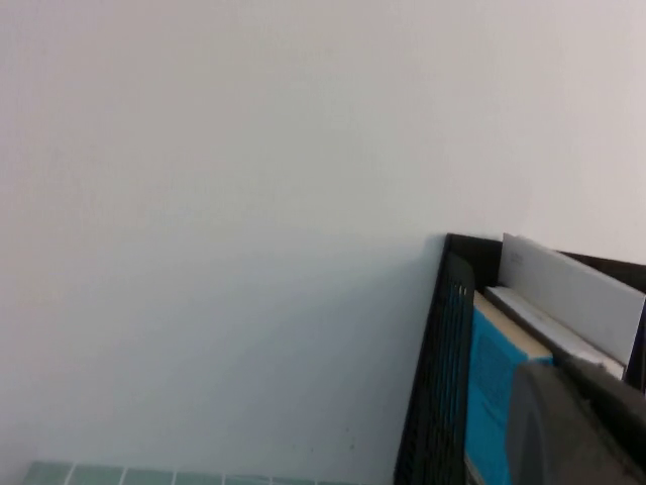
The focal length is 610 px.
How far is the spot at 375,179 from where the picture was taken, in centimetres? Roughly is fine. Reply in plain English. That's 57cm.
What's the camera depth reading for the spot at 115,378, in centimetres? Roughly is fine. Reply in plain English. Looks like 59cm.
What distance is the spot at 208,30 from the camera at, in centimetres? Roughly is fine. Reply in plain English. Approximately 51cm.
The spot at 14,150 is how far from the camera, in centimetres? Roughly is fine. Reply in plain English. I'd say 52cm.
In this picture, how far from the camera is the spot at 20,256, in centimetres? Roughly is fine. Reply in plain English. It's roughly 54cm from the lens.
